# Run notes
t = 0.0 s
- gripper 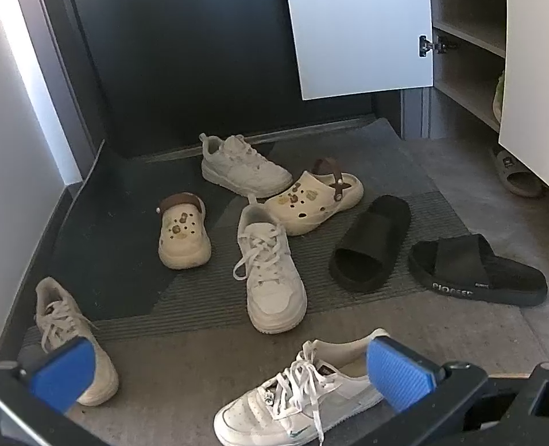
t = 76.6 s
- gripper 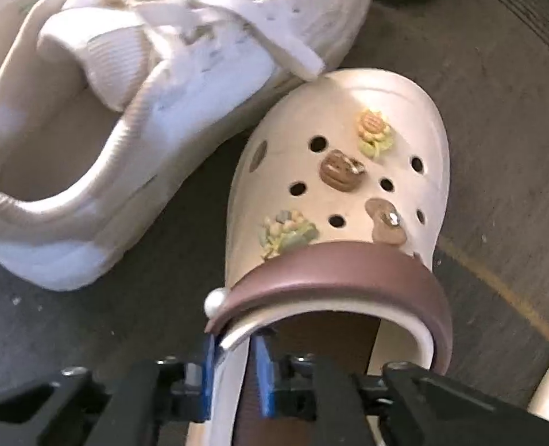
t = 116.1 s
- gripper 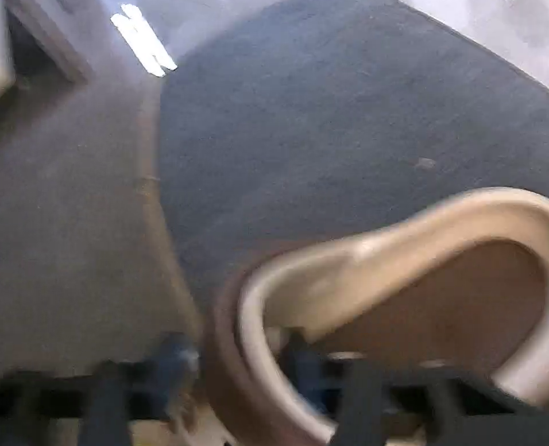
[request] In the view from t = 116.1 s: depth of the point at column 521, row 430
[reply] Maybe 0.059 metres.
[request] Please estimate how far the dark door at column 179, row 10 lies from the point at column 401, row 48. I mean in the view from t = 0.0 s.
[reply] It comes to 0.636 metres.
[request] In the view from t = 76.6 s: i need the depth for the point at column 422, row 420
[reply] 0.067 metres, roughly.
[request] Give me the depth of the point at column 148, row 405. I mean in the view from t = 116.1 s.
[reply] About 0.078 metres from the camera.
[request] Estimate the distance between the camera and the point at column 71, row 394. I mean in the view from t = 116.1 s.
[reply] Roughly 0.074 metres from the viewpoint.
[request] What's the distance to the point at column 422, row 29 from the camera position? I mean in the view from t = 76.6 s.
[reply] That's 0.283 metres.
